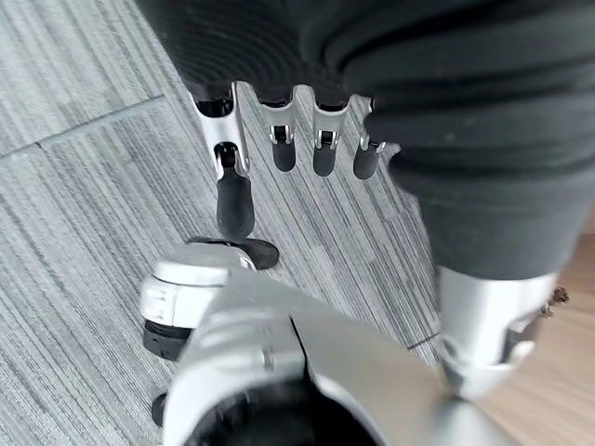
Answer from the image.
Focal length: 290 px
Pixel (236, 301) is at a depth of 15 cm.
Between pixel (532, 278) and pixel (15, 342), the nearer to the camera turns out to be pixel (532, 278).
The camera sees pixel (569, 369) at a depth of 55 cm.
Taking depth into account, pixel (324, 234) and pixel (236, 301) are 53 cm apart.
The image puts pixel (256, 124) at a depth of 62 cm.
